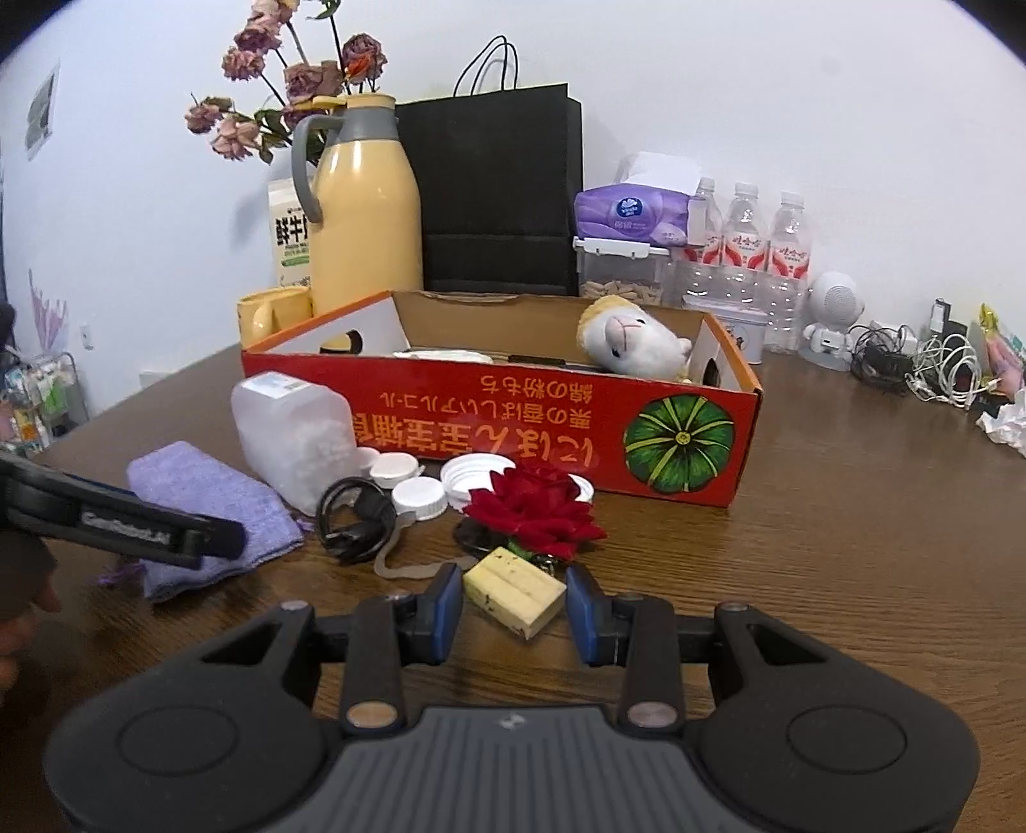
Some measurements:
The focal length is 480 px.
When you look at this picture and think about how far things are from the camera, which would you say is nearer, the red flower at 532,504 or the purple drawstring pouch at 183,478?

The red flower

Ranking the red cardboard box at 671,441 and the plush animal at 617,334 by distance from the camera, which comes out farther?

The plush animal

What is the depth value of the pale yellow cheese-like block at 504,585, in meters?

0.148 meters

